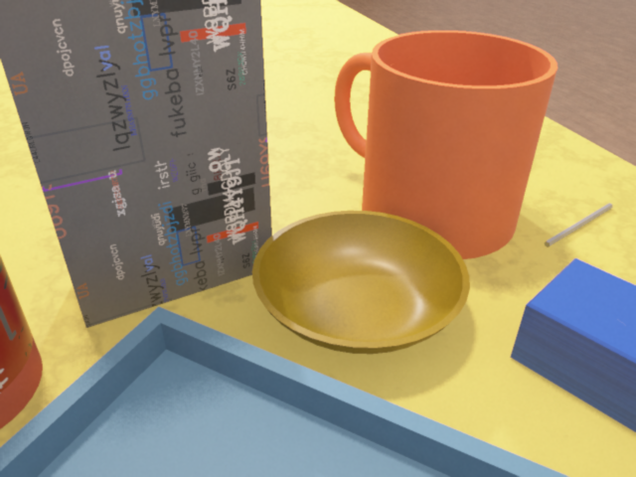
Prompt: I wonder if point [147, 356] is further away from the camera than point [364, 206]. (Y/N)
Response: N

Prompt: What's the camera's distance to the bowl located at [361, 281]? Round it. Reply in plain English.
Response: From the look of it, the bowl located at [361, 281] is 27 centimeters from the camera.

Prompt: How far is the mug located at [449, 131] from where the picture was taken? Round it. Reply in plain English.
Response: The z-distance from the camera to the mug located at [449, 131] is 25 centimeters.

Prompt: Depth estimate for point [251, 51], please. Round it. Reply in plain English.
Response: Seen from the camera, point [251, 51] lies at a depth of 22 centimeters.

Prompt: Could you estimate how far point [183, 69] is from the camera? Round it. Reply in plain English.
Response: Point [183, 69] lies at roughly 21 centimeters from the camera.

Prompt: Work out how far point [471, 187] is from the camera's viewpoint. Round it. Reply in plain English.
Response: Along the camera's viewing axis, point [471, 187] is 27 centimeters out.

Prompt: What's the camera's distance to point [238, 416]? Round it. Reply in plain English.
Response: From the lens, point [238, 416] is about 21 centimeters away.

